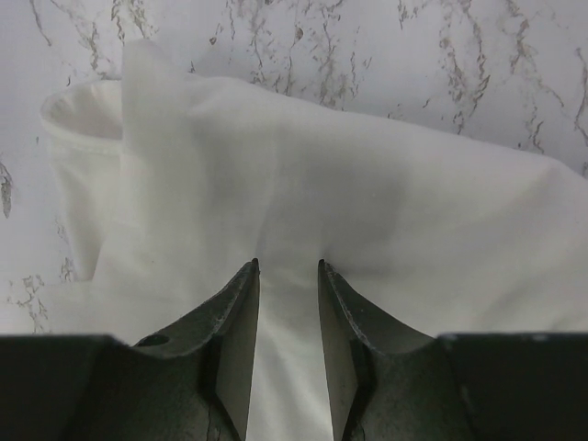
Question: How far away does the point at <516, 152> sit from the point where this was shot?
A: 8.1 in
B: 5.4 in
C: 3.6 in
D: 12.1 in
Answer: B

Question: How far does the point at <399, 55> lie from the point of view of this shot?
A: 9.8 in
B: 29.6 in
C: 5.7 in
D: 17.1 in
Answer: C

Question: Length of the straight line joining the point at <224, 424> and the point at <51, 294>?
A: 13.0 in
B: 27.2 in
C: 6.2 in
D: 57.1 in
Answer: C

